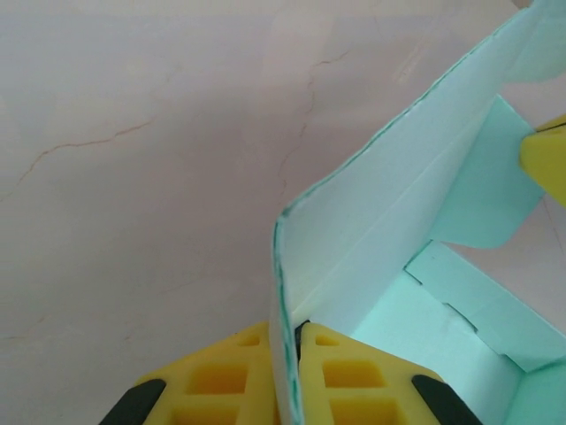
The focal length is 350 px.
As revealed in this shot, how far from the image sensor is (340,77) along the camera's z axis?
1.122 feet

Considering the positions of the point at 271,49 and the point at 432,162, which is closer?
the point at 432,162

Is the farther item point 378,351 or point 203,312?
point 203,312

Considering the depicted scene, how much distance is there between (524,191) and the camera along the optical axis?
0.541 ft

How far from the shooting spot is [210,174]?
0.245 meters

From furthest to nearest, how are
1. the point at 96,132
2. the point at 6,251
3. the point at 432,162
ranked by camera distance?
the point at 96,132 → the point at 6,251 → the point at 432,162

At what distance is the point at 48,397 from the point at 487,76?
231mm

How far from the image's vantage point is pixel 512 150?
0.516ft

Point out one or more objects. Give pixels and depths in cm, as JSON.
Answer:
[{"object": "paper box", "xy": [371, 248], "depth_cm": 13.0}]

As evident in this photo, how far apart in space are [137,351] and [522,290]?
0.286m

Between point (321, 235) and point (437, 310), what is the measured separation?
18.1 centimetres

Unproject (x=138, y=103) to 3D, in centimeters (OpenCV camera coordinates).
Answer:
(-10.8, -8.1, 25.6)

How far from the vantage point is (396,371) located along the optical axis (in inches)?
2.59

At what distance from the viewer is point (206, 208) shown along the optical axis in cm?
23.1

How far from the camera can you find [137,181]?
0.740 feet

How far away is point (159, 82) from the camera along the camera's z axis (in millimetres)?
272

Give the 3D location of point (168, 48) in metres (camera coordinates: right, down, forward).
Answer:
(-0.098, -0.139, 0.293)

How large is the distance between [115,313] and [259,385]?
15.2 centimetres
